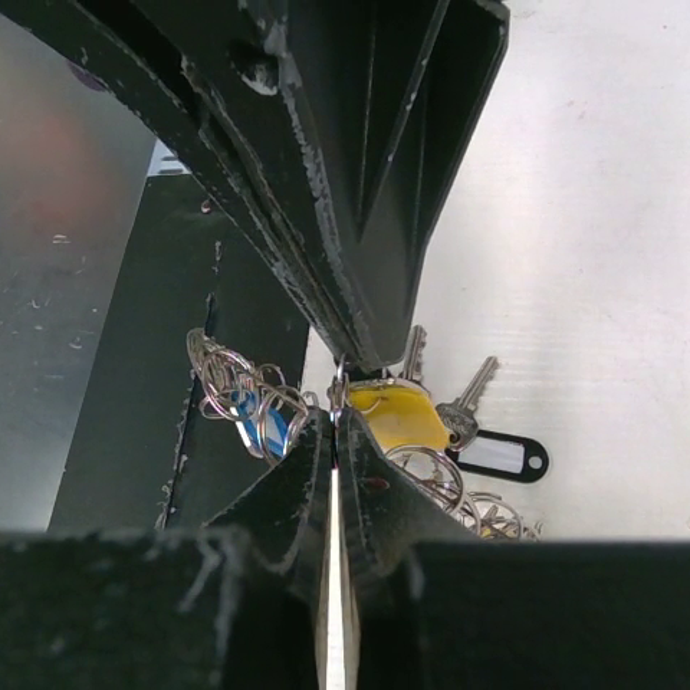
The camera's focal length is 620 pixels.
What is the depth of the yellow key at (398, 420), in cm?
17.4
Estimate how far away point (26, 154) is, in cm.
44.2
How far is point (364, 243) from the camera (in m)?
0.13
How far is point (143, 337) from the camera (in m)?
0.36
